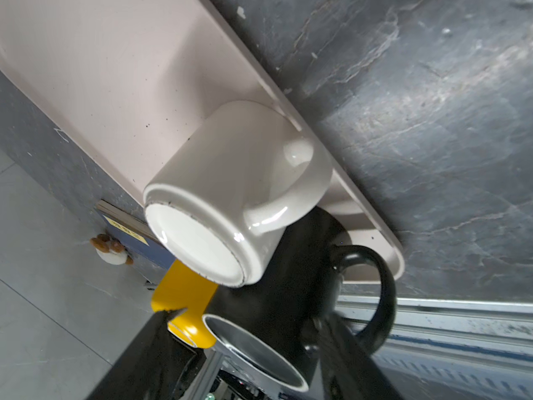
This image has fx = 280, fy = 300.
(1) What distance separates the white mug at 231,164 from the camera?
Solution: 149 mm.
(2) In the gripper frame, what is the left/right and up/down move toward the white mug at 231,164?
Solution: It's 10 mm left and 21 mm up.
